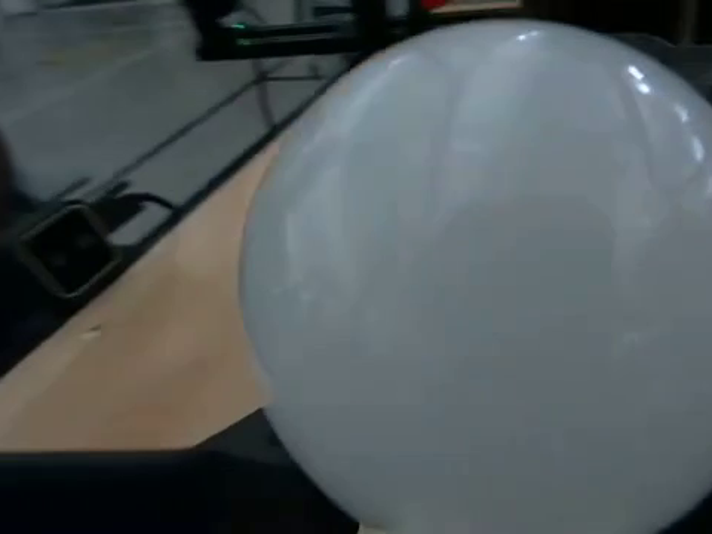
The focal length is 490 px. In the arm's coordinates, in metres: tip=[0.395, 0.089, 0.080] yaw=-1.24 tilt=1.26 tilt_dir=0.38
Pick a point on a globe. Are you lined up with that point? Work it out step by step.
Globe: at (518, 275)
Going straight down, the gripper lands at: (492, 528)
Offset right in the picture ≈ 0.008 m
Offset up in the picture ≈ -0.033 m (as if seen from straight overhead; perspective puts the point's pixel above the landing spot)
Picture right, in the arm's axes = (cos(yaw), sin(yaw)) = (cos(-1.24), sin(-1.24)) = (0.325, -0.946)
Picture up, in the arm's axes = (-sin(yaw), cos(yaw)) = (0.946, 0.325)
Move = offset right × picture right + offset up × picture up = 0.008 × (0.325, -0.946) + (-0.033) × (0.946, 0.325) = (-0.029, -0.018) m
New position = tip + move = (0.395, 0.089) + (-0.029, -0.018) = (0.366, 0.071) m
Distance to move = √((-0.029)² + (-0.018)²) = 0.034 m
Lined up (within 0.02 m)? 0.034 ≥ 0.02, so no
